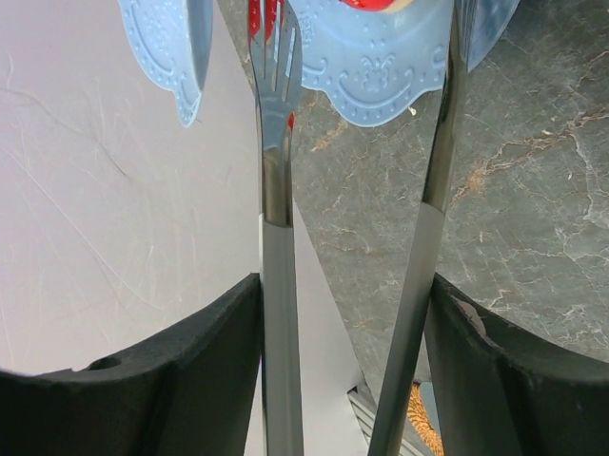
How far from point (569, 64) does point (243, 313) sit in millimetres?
153

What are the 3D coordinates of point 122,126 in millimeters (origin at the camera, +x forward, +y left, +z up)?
(461, 193, 108)

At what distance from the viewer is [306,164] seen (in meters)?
0.397

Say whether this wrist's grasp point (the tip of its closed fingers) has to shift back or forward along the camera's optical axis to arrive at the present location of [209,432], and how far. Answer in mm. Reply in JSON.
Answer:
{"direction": "back", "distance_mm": 59}

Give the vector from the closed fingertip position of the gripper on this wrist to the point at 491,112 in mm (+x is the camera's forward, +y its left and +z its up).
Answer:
(43, -76, 75)

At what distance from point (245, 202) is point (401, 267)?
0.256 m

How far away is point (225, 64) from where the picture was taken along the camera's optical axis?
497 mm

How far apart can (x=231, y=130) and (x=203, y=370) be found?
45.3 cm

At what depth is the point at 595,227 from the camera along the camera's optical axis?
0.551 ft

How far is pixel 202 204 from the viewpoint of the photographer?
0.502 meters

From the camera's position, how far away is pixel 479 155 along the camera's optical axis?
0.684 ft

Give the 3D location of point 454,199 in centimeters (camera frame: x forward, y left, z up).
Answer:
(24.0, -9.0, 1.7)

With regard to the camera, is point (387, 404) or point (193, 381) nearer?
point (193, 381)

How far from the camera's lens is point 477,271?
249 millimetres

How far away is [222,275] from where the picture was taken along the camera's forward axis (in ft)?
1.704

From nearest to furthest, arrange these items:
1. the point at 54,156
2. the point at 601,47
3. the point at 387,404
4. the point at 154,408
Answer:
the point at 154,408
the point at 387,404
the point at 601,47
the point at 54,156

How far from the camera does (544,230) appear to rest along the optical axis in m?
0.191

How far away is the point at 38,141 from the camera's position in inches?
17.07

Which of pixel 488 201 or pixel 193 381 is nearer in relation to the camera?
pixel 193 381

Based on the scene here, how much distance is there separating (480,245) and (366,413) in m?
0.432

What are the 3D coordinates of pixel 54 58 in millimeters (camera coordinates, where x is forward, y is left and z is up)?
(432, 245, 168)

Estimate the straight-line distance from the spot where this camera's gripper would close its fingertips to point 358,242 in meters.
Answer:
0.228

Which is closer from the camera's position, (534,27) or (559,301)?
(534,27)

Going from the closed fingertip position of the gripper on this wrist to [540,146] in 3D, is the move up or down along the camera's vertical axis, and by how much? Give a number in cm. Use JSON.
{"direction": "up", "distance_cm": 5.6}

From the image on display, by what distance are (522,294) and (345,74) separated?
167 mm

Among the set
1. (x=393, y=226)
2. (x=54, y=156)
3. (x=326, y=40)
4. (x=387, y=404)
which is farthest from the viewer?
(x=54, y=156)

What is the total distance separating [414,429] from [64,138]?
482mm
